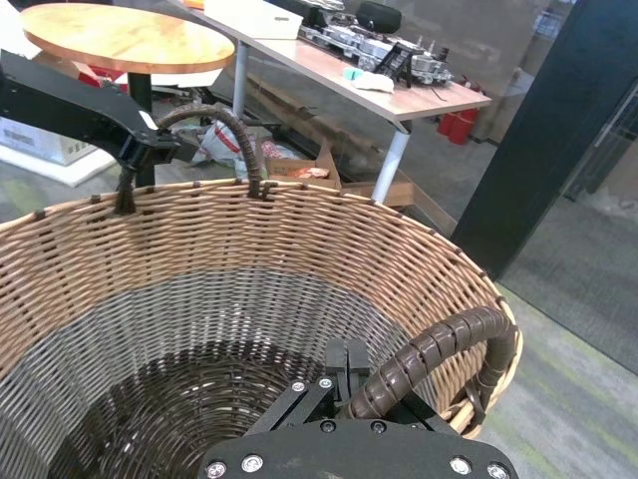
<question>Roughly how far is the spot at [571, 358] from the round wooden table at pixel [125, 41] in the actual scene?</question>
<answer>190.8 cm.</answer>
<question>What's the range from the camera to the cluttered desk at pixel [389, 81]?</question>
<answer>125.7 cm.</answer>
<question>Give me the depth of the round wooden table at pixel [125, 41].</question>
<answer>108.0 cm.</answer>
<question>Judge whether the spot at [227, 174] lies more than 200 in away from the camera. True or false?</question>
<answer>False.</answer>
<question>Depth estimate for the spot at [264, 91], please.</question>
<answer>262.5 cm.</answer>
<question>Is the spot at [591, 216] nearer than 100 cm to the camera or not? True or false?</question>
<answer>False.</answer>
